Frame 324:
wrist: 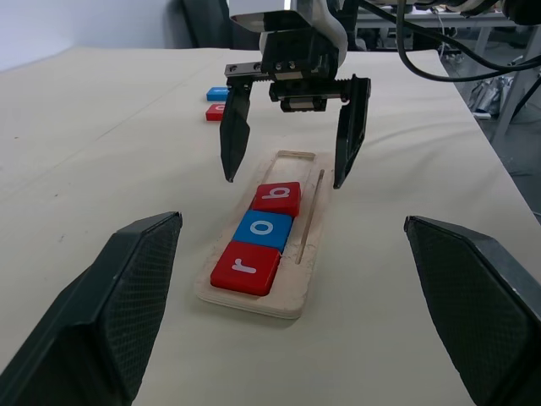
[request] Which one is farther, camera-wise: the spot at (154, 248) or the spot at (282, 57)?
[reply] spot at (282, 57)
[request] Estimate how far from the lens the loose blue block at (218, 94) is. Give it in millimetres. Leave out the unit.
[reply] 428
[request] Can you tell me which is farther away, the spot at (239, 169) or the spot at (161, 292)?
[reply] spot at (239, 169)
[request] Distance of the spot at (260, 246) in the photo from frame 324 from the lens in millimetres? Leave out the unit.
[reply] 184
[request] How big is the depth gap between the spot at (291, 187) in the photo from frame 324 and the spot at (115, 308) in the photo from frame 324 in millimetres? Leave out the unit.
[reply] 170
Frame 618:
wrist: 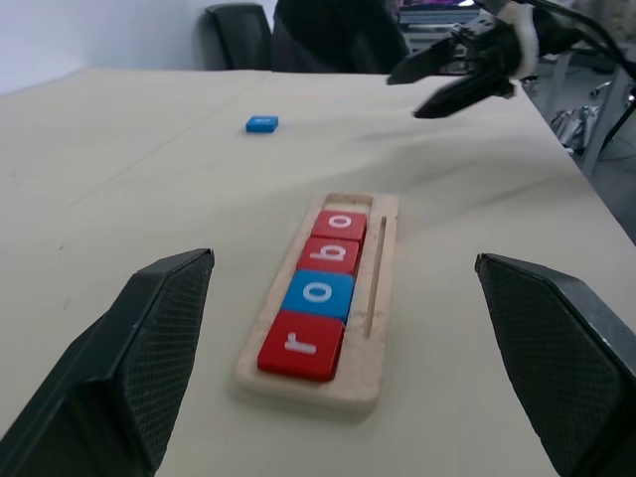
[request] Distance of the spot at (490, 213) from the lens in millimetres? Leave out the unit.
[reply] 271
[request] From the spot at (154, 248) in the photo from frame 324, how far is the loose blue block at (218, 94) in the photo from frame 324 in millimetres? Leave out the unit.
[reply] 384
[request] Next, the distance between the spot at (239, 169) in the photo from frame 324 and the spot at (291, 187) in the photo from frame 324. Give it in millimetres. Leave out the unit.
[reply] 66
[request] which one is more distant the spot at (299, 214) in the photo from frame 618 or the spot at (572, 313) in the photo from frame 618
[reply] spot at (299, 214) in the photo from frame 618
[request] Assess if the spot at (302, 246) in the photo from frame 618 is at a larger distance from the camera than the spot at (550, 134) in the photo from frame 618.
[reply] no
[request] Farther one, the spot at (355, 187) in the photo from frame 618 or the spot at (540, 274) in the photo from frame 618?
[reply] spot at (355, 187) in the photo from frame 618
